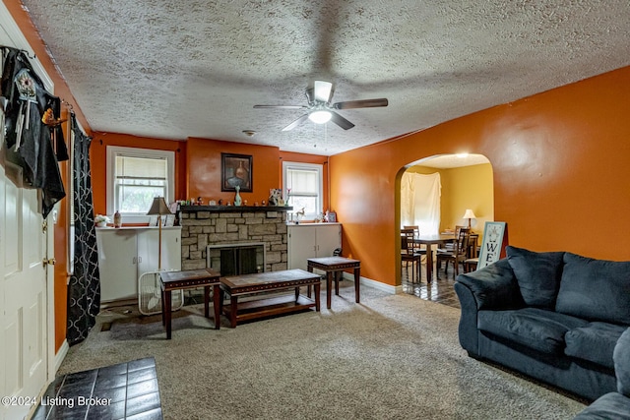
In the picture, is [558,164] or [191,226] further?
[191,226]

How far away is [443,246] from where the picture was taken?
23.4 ft

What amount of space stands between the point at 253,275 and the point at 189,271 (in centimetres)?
77

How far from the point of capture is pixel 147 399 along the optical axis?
221 cm

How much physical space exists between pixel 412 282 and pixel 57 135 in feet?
17.6

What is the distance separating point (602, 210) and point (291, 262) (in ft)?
14.1

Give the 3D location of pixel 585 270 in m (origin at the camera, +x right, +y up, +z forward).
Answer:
(2.26, -0.51, 2.67)

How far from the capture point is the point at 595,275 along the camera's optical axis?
2.59 meters

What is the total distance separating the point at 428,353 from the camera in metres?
2.93

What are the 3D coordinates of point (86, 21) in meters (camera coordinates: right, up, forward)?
(-1.48, 1.22, 2.07)

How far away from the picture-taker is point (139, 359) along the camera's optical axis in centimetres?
284

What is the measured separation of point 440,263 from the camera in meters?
6.81

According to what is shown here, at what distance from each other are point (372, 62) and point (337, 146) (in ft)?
10.3

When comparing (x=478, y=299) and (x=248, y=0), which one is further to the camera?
(x=478, y=299)

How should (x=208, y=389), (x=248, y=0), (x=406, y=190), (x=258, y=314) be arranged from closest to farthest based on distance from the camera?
(x=248, y=0)
(x=208, y=389)
(x=258, y=314)
(x=406, y=190)

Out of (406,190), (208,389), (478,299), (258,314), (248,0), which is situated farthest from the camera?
(406,190)

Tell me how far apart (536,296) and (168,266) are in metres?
4.56

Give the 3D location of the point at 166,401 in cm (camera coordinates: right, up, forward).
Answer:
(-101, -131, 219)

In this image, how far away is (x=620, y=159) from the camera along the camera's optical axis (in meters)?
2.78

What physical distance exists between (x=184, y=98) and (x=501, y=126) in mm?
3565

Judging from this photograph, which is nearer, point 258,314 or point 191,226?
point 258,314

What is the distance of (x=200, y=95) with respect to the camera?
3373mm

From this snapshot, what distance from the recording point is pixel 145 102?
11.7ft
